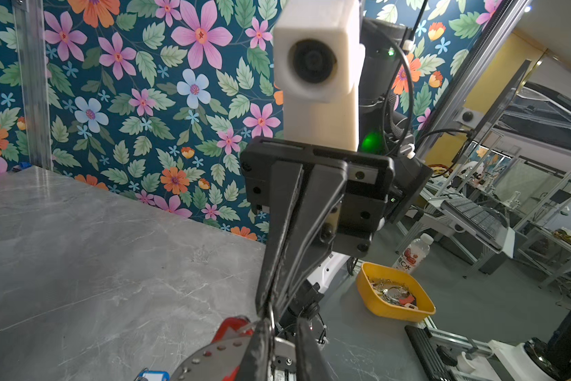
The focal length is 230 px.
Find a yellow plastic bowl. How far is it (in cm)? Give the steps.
Pixel: (374, 271)
Edge pixels: (356, 284), (433, 305)
Size in the image = √((433 - 356)² + (305 - 284)²) = 80 px
Real size ≈ 26.5 cm
Distance from the camera = focal length · real size / size in the image = 230 · 26.5 / 80 = 76.2 cm
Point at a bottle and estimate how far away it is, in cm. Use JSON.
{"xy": [417, 250], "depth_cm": 85.7}
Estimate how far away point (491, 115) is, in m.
0.496
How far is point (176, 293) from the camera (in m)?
0.507
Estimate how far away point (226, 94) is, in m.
0.621
